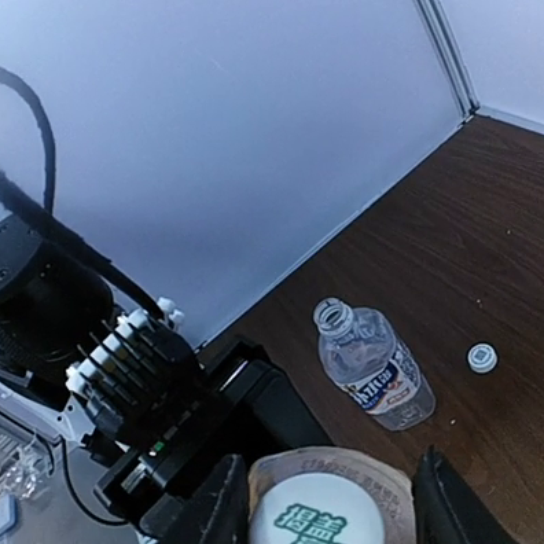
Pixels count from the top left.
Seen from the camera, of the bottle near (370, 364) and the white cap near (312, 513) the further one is the bottle.
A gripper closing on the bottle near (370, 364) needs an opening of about 6.5 cm.
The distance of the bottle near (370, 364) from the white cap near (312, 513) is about 30.4 cm.
